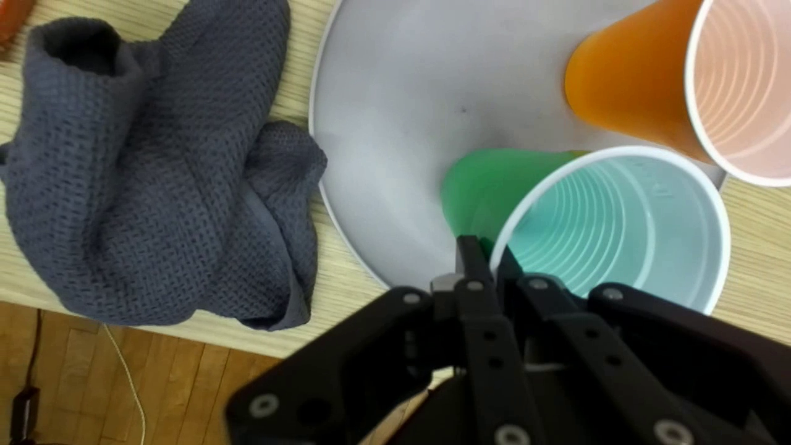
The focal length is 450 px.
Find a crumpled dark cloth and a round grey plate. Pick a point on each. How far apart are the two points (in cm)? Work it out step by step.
Crumpled dark cloth: at (166, 198), depth: about 22.4 cm
Round grey plate: at (383, 124), depth: about 26.6 cm
Gap across the image: about 11.5 cm
Depth gap = 26.6 - 22.4 = 4.2 cm
Straight-line distance = sqrt(gap across the image^2 + depth gap^2) = sqrt(11.5^2 + 4.2^2) = 12.2 cm
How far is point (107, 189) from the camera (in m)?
0.194
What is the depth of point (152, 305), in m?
0.240
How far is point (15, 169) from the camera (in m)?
0.187
